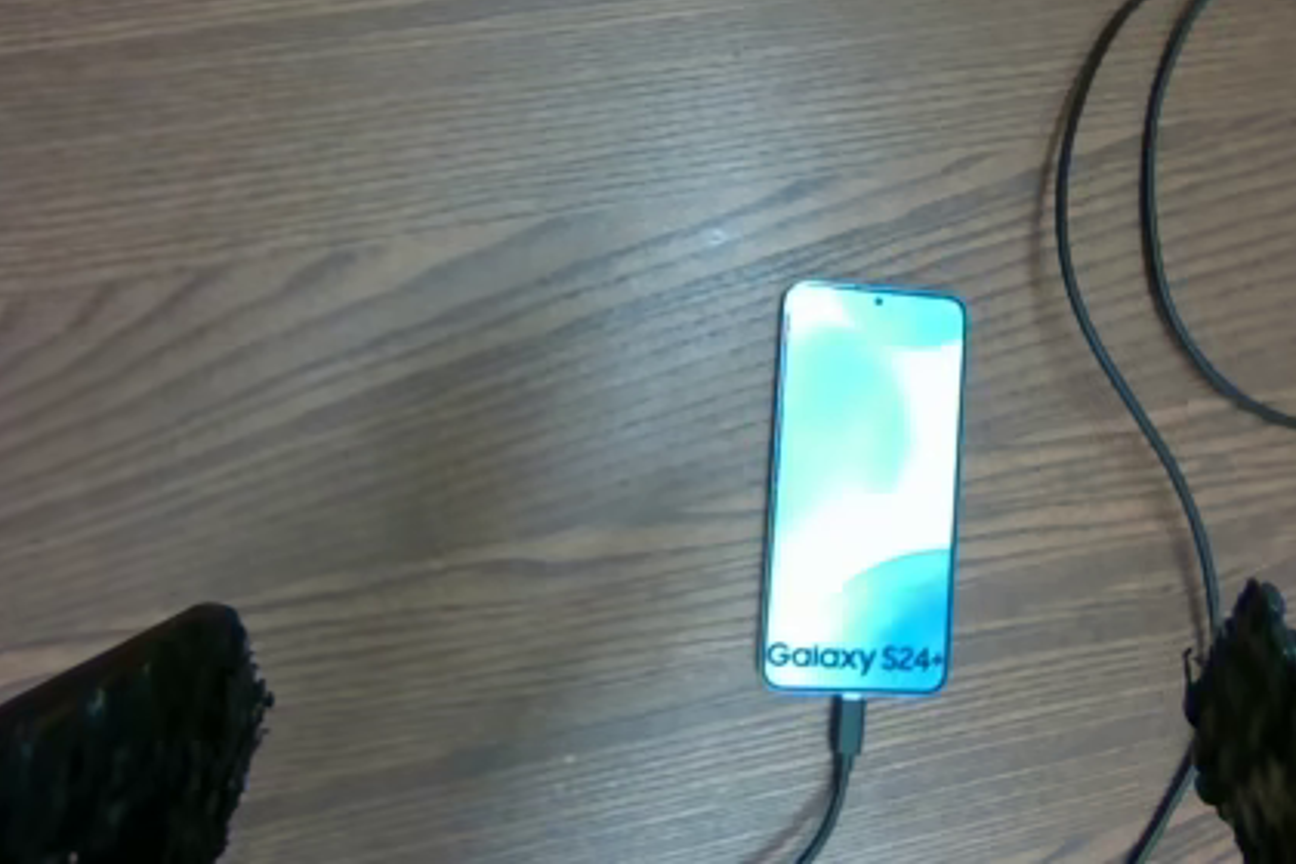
<question>Width of the phone please. Use a full sentence.</question>
<answer>To grasp the phone, the gripper must open about 7.4 cm.</answer>
<question>Depth estimate for the phone, please. Use a full sentence.</question>
<answer>The phone has a depth from the camera of 39.9 cm.</answer>
<question>Please, the length of the phone? Use a full sentence.</question>
<answer>Measured along its longest side, the phone is about 15.7 cm.</answer>
